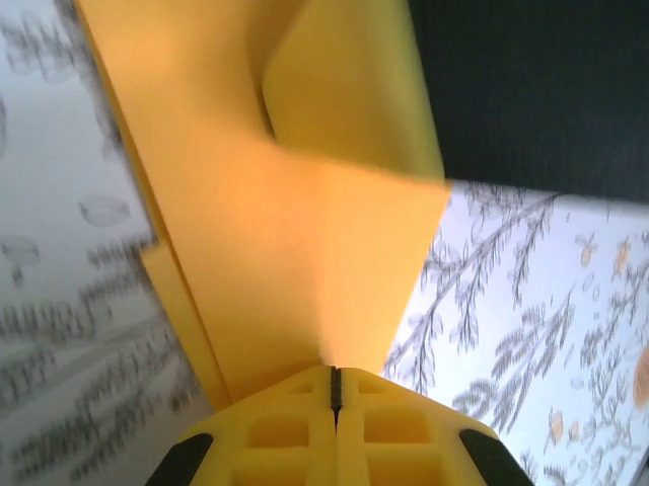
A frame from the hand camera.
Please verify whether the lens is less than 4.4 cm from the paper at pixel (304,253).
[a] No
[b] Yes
[a] No
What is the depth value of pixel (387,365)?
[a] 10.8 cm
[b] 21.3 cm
[a] 10.8 cm
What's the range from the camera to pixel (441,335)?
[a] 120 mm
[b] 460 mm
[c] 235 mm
[a] 120 mm
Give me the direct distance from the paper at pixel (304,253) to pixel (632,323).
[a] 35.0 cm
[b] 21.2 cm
[b] 21.2 cm
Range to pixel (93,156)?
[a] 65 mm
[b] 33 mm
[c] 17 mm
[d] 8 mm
[a] 65 mm
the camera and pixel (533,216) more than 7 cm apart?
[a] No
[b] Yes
[b] Yes
